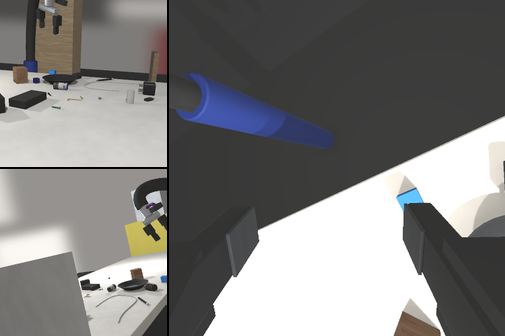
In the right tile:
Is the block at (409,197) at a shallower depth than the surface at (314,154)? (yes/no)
yes

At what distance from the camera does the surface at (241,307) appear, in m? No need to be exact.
0.41 meters.

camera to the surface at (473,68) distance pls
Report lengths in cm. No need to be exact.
Roughly 86 centimeters from the viewpoint.

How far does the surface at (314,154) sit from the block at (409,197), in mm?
They're about 822 millimeters apart.

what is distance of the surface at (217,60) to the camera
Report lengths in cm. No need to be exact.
Looks like 127 centimeters.

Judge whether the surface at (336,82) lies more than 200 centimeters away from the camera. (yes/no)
no

